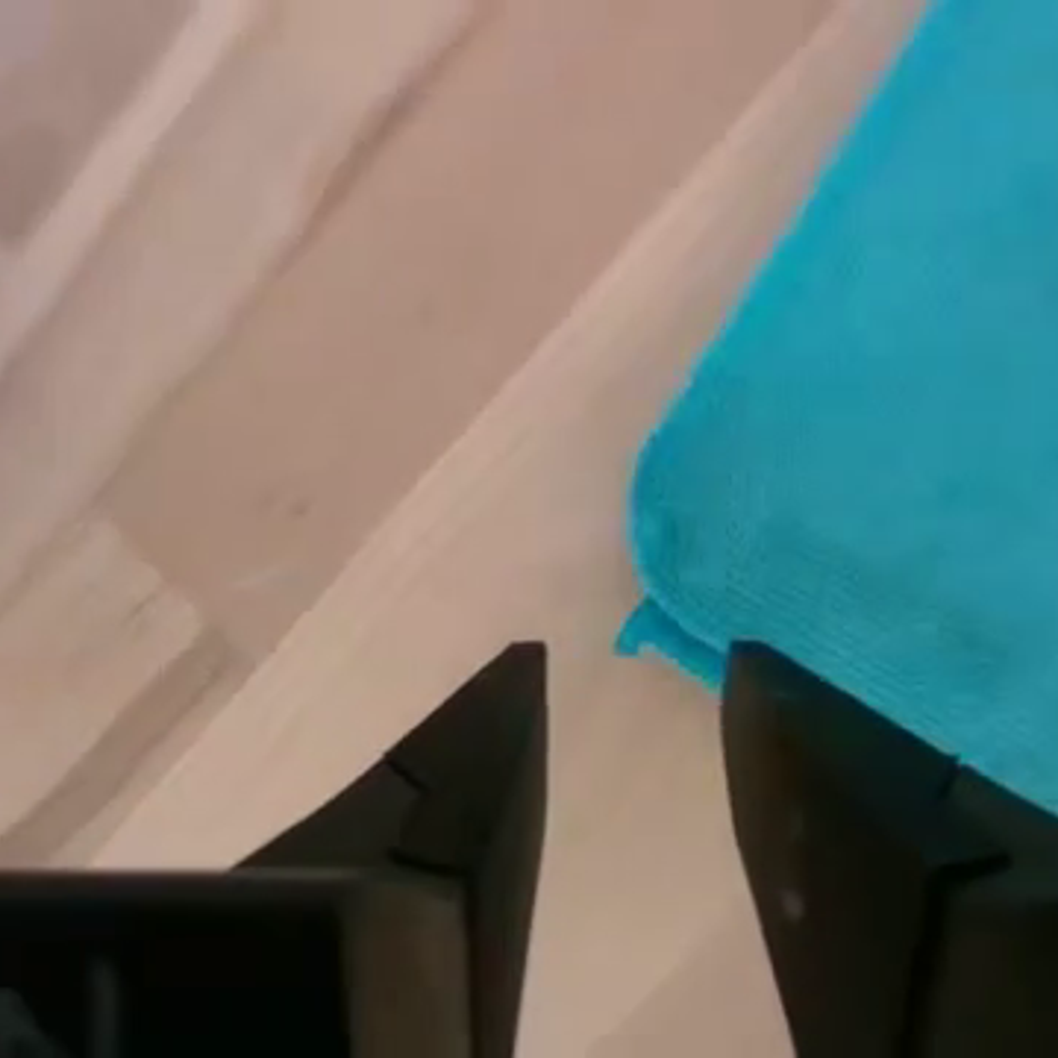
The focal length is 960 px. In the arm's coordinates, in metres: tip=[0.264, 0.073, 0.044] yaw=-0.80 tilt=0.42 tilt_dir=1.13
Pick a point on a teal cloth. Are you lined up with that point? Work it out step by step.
Teal cloth: pixel (1056, 471)
Going straight down, the gripper lands at: (657, 659)
Offset right in the picture ≈ 0.066 m
Offset up in the picture ≈ 0.032 m
Picture right, in the arm's axes = (cos(yaw), sin(yaw)) = (cos(-0.80), sin(-0.80)) = (0.697, -0.717)
Picture up, in the arm's axes = (-sin(yaw), cos(yaw)) = (0.717, 0.697)
Move = offset right × picture right + offset up × picture up = 0.066 × (0.697, -0.717) + 0.032 × (0.717, 0.697) = (0.069, -0.025) m
Goal = tip + move = (0.264, 0.073) + (0.069, -0.025) = (0.333, 0.048) m
Length of the move = √(0.069² + (-0.025)²) = 0.073 m
Lined up (within 0.02 m)? 0.073 ≥ 0.02, so no
